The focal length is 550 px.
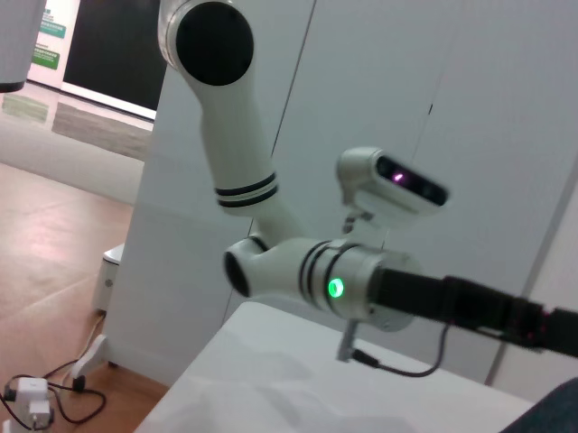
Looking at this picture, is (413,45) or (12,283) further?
(12,283)

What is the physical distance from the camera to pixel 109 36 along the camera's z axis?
3301mm

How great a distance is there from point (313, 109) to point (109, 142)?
2419 mm

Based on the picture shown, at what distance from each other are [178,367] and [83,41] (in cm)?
251.6

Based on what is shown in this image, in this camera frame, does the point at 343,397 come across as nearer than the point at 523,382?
Yes

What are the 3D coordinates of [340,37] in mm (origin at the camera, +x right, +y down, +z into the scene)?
(99, -396, 1193)

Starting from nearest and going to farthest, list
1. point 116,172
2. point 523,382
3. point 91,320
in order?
1. point 523,382
2. point 91,320
3. point 116,172

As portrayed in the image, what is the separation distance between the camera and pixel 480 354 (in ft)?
3.921

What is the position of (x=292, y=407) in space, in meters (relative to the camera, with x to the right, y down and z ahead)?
(-0.003, 0.215, 0.629)

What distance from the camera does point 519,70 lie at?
1.116 m

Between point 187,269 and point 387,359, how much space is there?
773 mm

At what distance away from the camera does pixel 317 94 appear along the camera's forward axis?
1226mm

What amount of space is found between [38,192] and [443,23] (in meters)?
2.630

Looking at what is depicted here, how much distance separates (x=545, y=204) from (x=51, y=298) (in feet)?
5.687

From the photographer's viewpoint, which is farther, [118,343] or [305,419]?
[118,343]

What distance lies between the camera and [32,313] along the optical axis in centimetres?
193.0

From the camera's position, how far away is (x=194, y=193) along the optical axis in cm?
143.5

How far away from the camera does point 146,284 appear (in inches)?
60.27

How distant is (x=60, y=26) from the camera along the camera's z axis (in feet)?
10.936

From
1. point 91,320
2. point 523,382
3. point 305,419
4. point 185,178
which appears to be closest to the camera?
point 305,419

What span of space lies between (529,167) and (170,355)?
41.58 inches

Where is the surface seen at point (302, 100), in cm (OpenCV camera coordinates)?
(1.8, -26.9, 123.6)

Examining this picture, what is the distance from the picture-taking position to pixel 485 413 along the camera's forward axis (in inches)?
30.20
